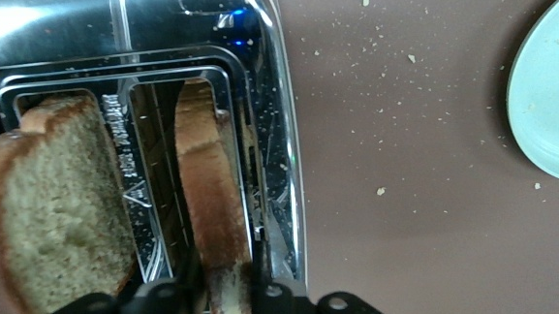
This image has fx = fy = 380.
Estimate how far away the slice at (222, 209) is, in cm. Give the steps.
Actual size ~ 1.9 cm
Opposite edges: (190, 216), (241, 206)
Size in the image = sqrt((241 - 190)**2 + (216 - 206)**2) = 52 px
Distance from the camera = focal length * actual size / size in the image = 380 * 1.9 / 52 = 13.9 cm
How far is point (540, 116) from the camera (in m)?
0.33
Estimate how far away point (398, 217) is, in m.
0.38
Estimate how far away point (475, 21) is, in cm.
31.2
